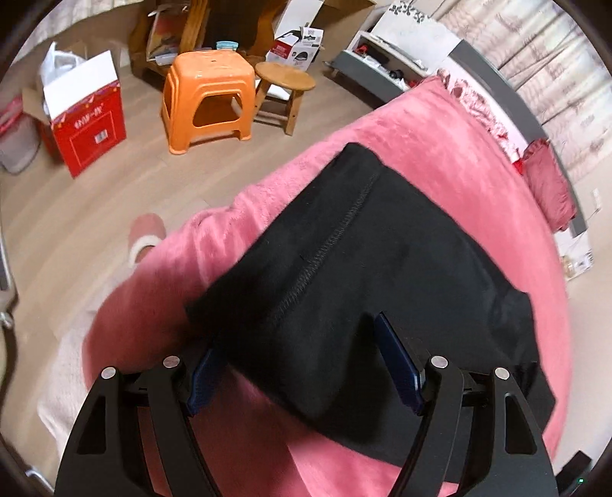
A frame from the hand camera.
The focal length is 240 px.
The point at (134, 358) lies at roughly 8.0 centimetres from the camera.
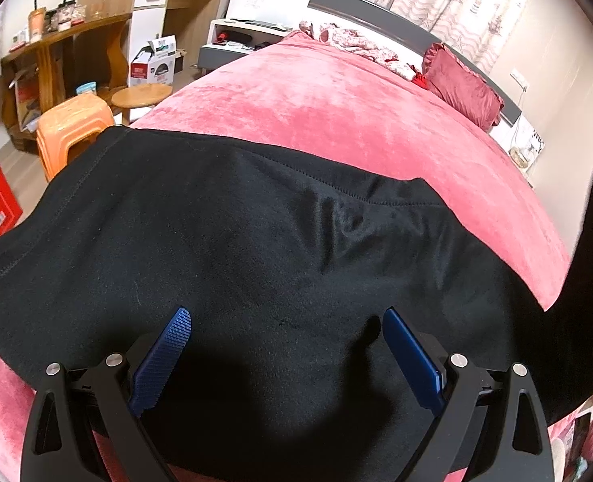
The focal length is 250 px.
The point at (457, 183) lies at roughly 32.5 centimetres from the camera.
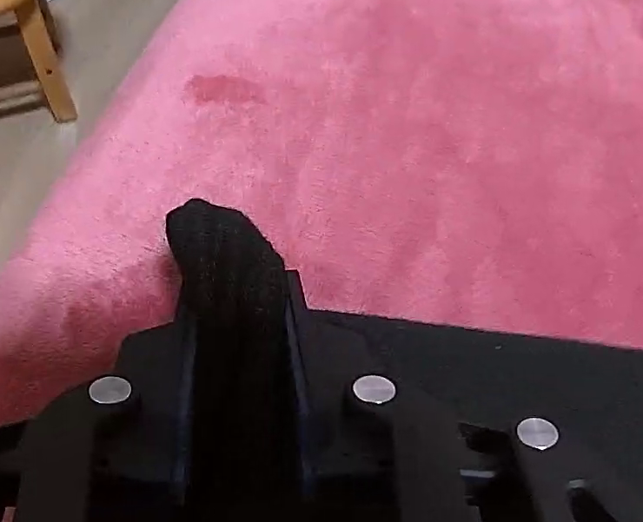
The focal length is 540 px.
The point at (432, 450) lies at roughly 7.2 centimetres from the camera.
